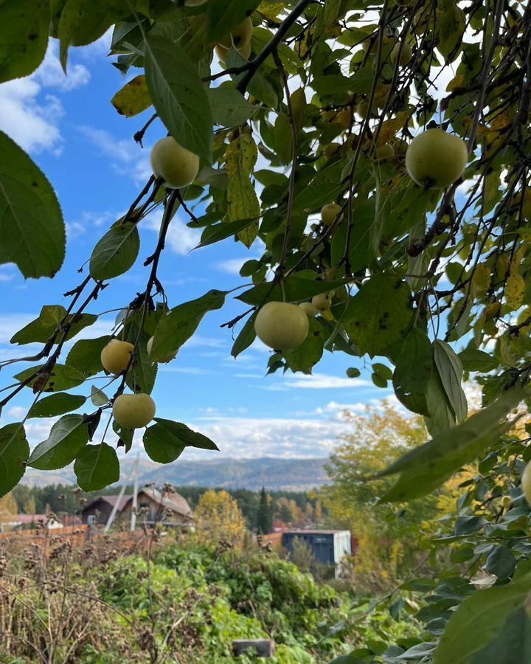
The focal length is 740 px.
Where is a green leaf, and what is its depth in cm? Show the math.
Pixel: (450, 449)
Endpoints: (383, 498), (522, 396)
Size in the image = √((522 − 383)² + (498 − 396)²) = 172 px
Real size ≈ 9.0 cm
Depth = focal length × real size ÷ size in the image = 740 × 9.0 ÷ 172 = 38.7 cm
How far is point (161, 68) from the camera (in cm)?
40.3
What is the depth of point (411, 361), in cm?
42.2
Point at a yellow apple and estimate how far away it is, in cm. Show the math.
Pixel: (436, 158)
Endpoints: (407, 170), (466, 147)
Size in the image = √((466 − 407)² + (170 − 147)²) = 63 px
Real size ≈ 3.7 cm
Depth = focal length × real size ÷ size in the image = 740 × 3.7 ÷ 63 = 43.5 cm
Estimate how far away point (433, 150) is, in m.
0.43
